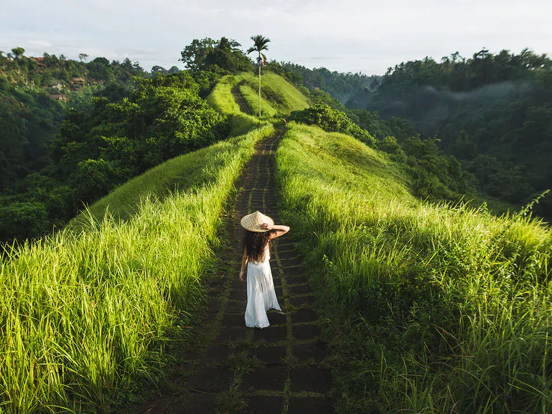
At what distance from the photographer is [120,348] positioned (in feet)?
9.27

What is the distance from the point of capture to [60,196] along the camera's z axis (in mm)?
15624

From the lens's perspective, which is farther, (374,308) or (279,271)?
(279,271)

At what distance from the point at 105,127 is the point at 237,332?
27.9 m

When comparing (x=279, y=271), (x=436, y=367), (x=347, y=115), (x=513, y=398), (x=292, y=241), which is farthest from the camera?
(x=347, y=115)

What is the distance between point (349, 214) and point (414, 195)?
14.3 metres

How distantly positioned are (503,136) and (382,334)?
6329 centimetres

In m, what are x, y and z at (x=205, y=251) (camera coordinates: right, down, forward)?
(-1.29, 0.80, 5.42)

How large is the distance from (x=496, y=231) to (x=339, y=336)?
9.77ft

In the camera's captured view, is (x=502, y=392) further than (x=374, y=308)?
No

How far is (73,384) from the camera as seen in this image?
239 cm

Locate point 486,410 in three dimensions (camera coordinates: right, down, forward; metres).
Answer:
(1.39, 1.34, 2.04)

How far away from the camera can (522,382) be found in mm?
2033

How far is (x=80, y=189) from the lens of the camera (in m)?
16.5

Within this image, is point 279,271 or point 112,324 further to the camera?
point 279,271

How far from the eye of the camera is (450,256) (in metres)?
3.69

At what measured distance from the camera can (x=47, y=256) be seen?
3490 mm

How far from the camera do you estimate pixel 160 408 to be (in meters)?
2.63

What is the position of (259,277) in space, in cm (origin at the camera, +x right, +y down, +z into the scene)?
(-22, 93, 395)

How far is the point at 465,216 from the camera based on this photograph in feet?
16.9

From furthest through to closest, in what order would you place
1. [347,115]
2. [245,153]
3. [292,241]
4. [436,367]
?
1. [347,115]
2. [245,153]
3. [292,241]
4. [436,367]

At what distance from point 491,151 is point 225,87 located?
148 feet

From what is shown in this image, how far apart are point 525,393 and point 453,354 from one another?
1.61 ft
